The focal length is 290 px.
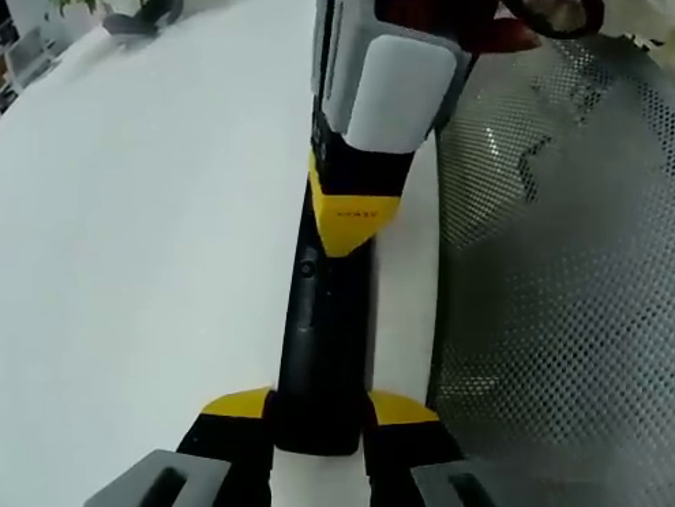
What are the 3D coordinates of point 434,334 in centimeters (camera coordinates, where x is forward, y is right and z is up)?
(14.4, 5.2, -4.3)

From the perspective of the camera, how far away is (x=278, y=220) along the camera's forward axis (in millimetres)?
166

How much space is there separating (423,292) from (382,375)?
0.161 feet

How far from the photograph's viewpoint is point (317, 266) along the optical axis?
0.142 metres

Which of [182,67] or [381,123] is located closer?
[381,123]

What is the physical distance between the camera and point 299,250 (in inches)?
5.81

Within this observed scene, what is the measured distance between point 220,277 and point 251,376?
0.057 meters

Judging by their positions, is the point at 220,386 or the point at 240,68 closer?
the point at 220,386

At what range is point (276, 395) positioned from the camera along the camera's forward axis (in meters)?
0.118

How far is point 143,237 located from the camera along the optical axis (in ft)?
0.521

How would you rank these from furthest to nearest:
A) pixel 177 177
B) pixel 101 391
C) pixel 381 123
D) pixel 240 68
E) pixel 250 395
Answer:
pixel 240 68, pixel 177 177, pixel 101 391, pixel 250 395, pixel 381 123

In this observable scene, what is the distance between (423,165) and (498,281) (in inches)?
3.68

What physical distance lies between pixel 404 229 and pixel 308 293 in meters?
0.068

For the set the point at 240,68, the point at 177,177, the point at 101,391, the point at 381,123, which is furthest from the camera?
the point at 240,68

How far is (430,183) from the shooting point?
0.180 metres

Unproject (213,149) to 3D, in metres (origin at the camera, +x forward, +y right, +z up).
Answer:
(0.191, -0.092, 0.078)

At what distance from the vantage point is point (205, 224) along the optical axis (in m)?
0.164

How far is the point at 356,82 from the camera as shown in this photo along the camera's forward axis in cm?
5.6

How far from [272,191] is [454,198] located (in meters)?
0.118

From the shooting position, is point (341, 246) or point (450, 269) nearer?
point (341, 246)

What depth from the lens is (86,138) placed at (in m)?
0.207

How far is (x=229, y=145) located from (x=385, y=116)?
0.548 ft

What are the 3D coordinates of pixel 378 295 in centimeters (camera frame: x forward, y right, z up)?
(14.9, 2.1, -2.2)
